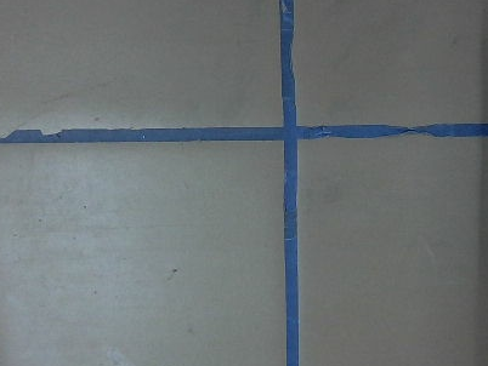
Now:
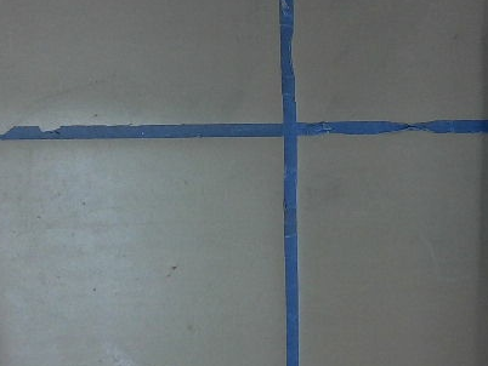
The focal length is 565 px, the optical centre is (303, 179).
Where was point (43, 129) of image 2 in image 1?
[44, 132]
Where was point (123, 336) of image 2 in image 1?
[123, 339]
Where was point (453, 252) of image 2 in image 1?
[452, 255]
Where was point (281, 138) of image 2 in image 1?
[281, 142]
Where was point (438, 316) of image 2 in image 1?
[438, 319]
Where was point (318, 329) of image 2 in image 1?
[318, 331]
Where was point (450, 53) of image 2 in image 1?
[450, 58]
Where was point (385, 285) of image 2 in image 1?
[385, 288]
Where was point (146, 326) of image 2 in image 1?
[146, 329]
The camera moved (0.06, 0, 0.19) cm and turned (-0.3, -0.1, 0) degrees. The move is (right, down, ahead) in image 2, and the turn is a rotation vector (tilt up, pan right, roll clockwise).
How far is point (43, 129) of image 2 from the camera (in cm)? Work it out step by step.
Same point in image 1: (44, 132)
Lens distortion: small
Without the rotation = (44, 132) rotated by (0.3, 0.1, 0) degrees = (45, 129)
Disparity in x = 45 - 43 = 2 px, too small to triangulate
Estimated depth ≈ 43.2 cm
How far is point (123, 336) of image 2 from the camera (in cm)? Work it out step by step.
Same point in image 1: (123, 339)
Lens distortion: small
Without the rotation = (123, 339) rotated by (0.3, 0.1, 0) degrees = (124, 336)
Disparity in x = 124 - 123 = 1 px, too small to triangulate
Estimated depth ≈ 46.4 cm
